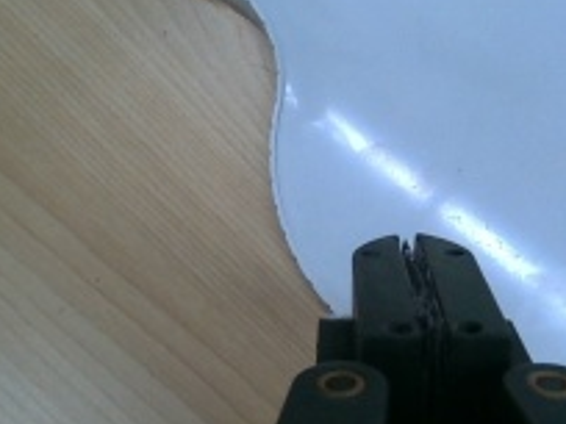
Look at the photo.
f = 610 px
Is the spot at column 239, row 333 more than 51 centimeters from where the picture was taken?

No

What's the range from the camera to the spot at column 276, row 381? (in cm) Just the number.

22.1

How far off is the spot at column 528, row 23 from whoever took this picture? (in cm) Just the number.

21.6

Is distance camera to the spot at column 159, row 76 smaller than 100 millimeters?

No

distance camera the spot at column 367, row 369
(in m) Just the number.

0.074

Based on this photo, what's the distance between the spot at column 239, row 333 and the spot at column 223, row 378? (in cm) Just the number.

1.7

